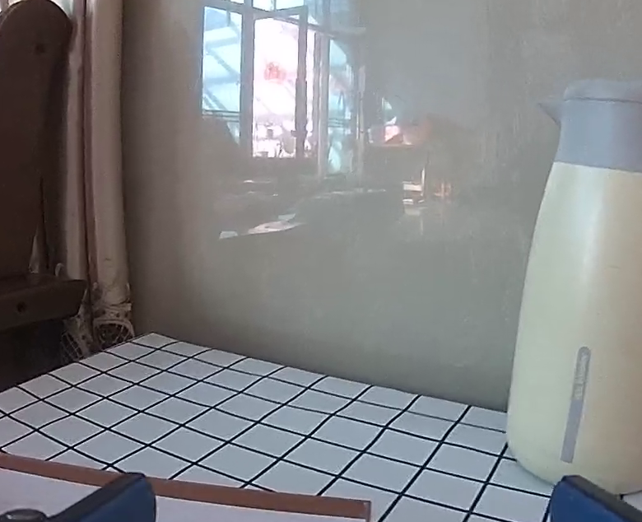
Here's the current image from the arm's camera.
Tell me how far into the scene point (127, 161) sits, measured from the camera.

29.2 inches.

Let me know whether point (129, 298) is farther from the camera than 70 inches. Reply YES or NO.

NO.

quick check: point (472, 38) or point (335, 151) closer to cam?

Point (472, 38).

